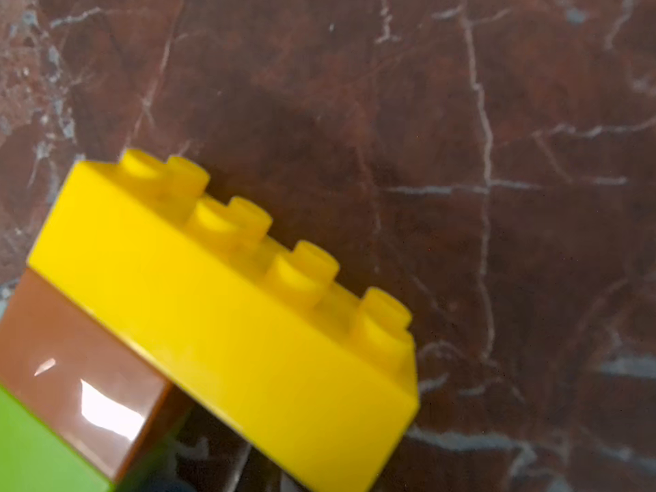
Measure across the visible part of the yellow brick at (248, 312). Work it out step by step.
True span ≈ 6.3 cm
Endpoints: (70, 173), (402, 433)
Apparent span = √((402 - 70)² + (433 - 173)²) = 422 px
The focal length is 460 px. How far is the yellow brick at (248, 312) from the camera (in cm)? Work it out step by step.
Depth = focal length × true span / apparent span = 460 × 6.3 / 422 = 6.9 cm
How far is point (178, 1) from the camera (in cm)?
10.7
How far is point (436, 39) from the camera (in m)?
0.094
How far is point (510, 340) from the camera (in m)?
0.091
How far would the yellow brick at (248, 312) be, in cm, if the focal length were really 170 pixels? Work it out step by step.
Depth = focal length × true span / apparent span = 170 × 6.3 / 422 = 2.5 cm
